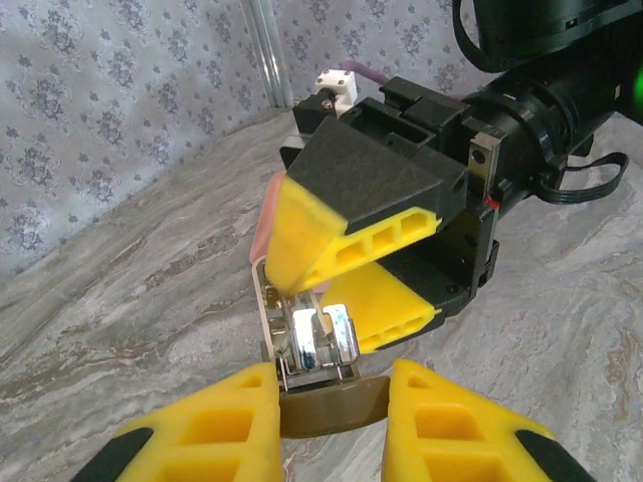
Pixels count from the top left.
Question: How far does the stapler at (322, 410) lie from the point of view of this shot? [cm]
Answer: around 7.5 centimetres

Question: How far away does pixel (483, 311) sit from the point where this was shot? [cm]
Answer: around 32.0 centimetres

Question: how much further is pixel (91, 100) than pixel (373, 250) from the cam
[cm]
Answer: around 40.9 centimetres

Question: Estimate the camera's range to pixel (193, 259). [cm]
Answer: around 44.9 centimetres

